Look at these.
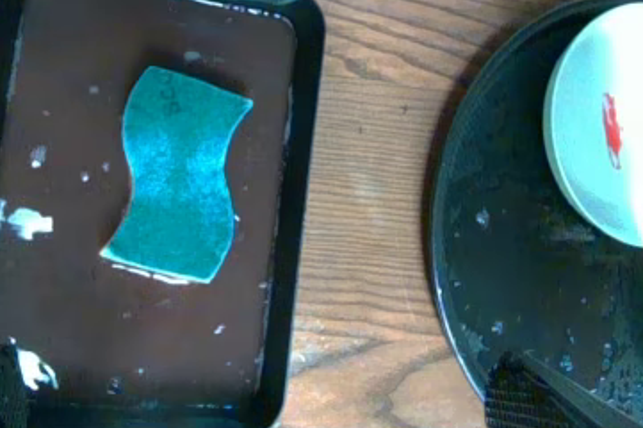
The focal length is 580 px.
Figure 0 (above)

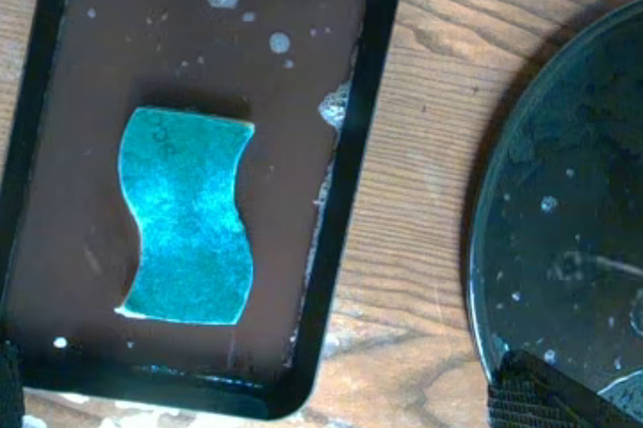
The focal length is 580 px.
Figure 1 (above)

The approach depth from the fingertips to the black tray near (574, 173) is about 278 millimeters.
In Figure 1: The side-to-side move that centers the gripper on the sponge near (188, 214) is 40 millimeters left.
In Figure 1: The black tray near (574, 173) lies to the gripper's right.
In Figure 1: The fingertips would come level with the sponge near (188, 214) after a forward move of 226 millimeters.
